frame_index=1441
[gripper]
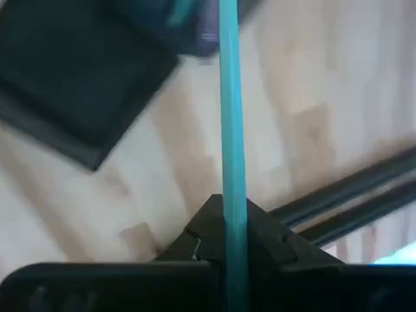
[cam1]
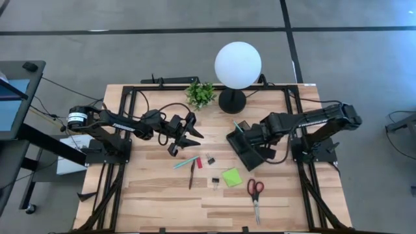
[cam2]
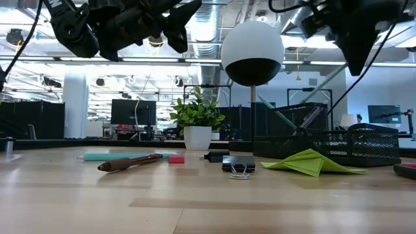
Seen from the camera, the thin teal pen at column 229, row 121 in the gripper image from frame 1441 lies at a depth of 0.084 metres.
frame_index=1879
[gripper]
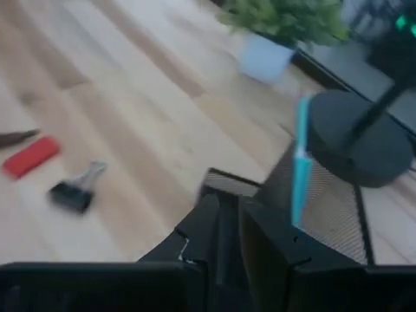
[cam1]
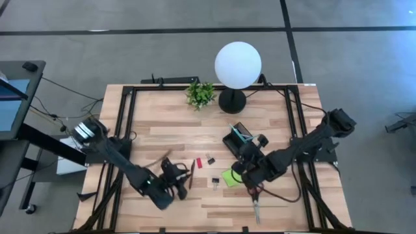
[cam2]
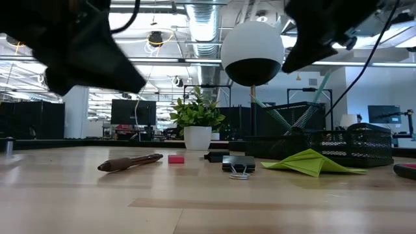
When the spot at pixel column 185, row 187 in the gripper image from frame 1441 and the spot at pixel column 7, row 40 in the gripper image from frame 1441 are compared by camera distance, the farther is the spot at pixel column 185, row 187 in the gripper image from frame 1441.
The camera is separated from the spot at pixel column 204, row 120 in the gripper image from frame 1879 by 0.353 metres.
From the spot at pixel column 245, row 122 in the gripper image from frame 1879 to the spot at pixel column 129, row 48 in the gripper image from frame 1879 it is 0.201 metres.
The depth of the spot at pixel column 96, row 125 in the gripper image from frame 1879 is 0.306 metres.
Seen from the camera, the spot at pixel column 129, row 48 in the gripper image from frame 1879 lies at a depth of 0.405 metres.
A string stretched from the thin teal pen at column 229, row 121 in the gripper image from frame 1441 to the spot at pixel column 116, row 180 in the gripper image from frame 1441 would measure 0.197 metres.
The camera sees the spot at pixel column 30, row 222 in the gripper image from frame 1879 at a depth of 0.228 metres.
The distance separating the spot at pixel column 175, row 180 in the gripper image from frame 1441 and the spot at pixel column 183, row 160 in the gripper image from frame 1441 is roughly 0.021 metres.
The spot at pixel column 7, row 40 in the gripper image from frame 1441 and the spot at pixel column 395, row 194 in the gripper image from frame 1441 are 0.441 metres apart.
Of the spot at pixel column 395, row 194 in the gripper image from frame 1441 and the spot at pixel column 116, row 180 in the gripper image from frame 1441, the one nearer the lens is the spot at pixel column 116, row 180 in the gripper image from frame 1441.
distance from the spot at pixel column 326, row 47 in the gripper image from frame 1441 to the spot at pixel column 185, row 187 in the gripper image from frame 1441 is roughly 0.191 metres
